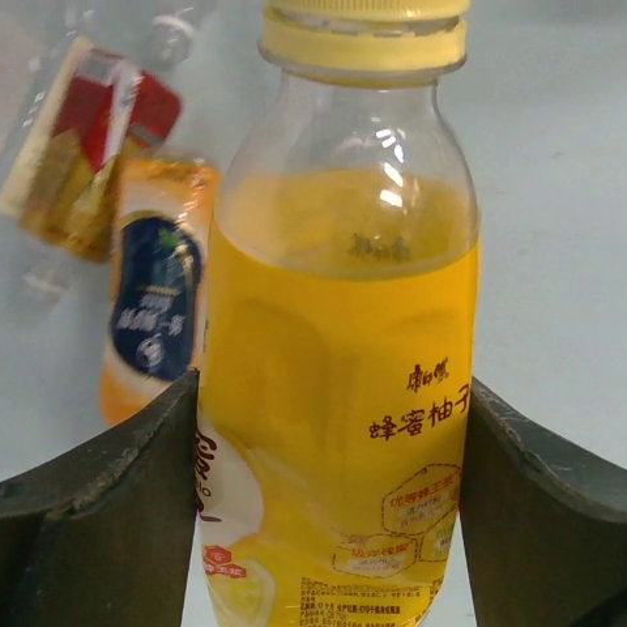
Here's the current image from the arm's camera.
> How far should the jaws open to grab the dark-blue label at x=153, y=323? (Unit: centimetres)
4.8 cm
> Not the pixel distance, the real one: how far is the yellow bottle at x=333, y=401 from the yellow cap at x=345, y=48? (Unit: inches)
2.2 in
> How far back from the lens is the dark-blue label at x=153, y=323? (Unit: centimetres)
35.2 cm
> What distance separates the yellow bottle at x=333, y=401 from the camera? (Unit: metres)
0.100 m
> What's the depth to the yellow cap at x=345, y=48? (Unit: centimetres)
7.2 cm
